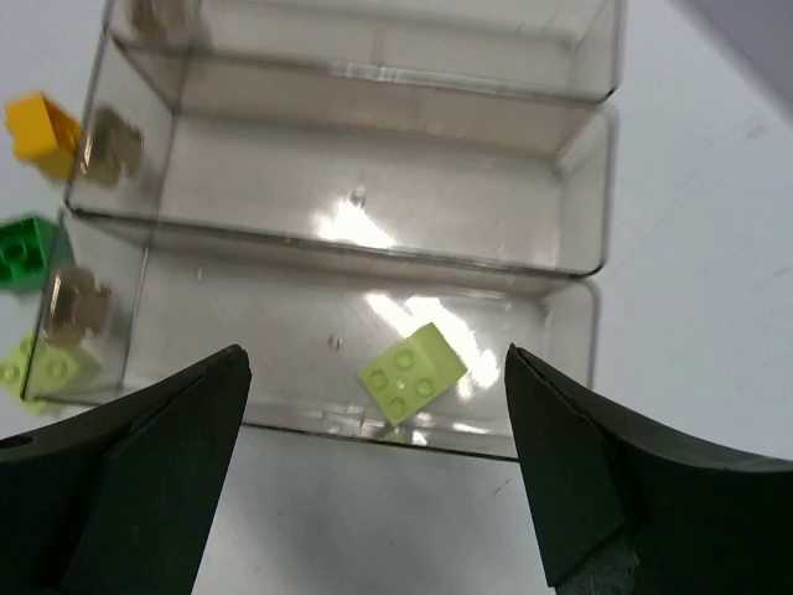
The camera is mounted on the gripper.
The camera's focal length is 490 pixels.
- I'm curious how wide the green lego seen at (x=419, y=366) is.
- Approximately 3.1cm.
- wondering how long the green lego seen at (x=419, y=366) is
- About 4.5cm.
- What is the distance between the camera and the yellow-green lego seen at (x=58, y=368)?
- 20.5cm from the camera.
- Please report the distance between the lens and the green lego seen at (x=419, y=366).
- About 23.6cm from the camera.
